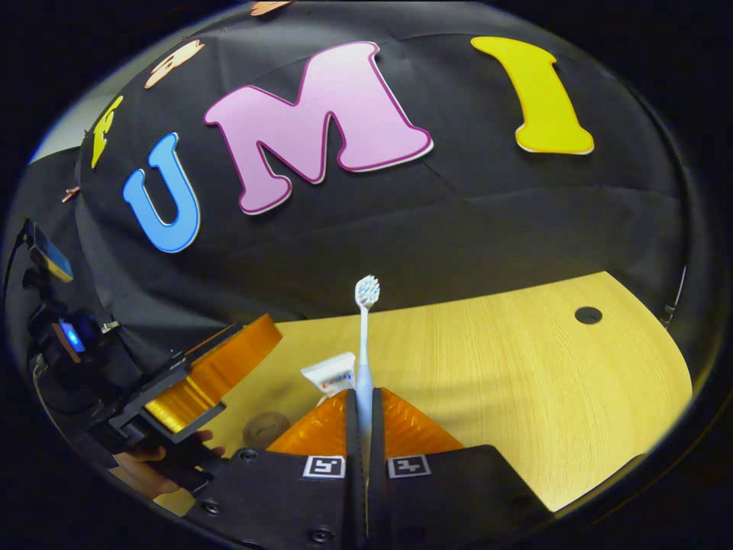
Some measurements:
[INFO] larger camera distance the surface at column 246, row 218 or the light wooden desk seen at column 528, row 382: the surface at column 246, row 218
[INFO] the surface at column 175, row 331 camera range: 695 mm
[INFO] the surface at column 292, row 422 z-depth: 301 mm
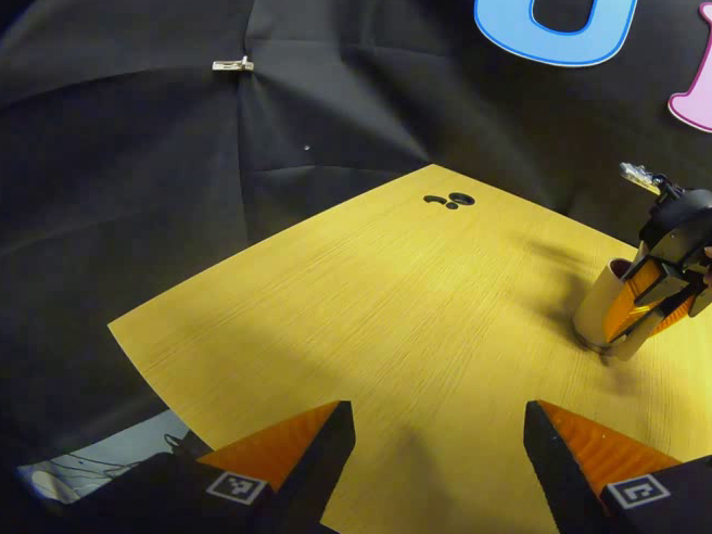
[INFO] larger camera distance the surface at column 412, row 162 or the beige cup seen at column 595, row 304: the surface at column 412, row 162
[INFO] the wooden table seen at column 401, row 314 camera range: 363 mm
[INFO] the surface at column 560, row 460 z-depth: 86 mm
